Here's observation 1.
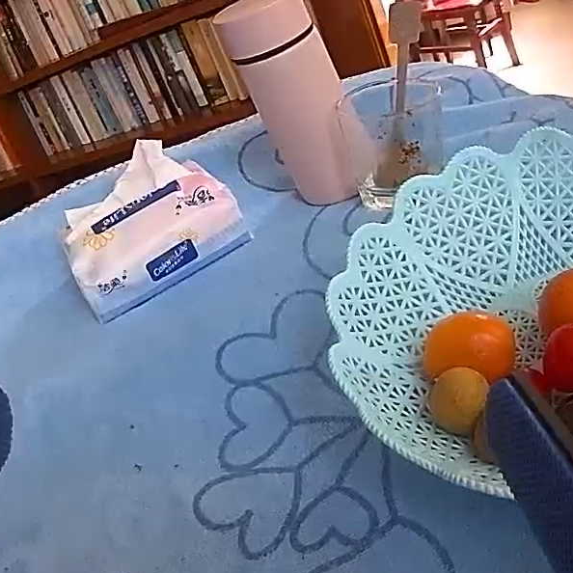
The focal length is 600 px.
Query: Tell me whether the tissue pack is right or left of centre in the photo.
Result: Left
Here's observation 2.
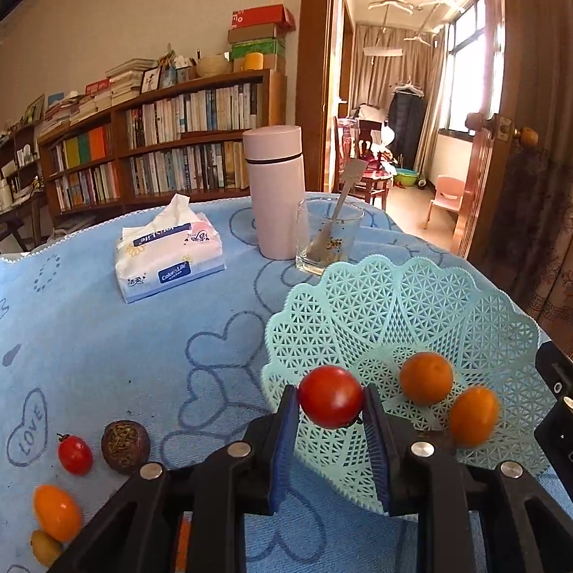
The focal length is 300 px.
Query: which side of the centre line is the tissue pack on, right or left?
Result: Left
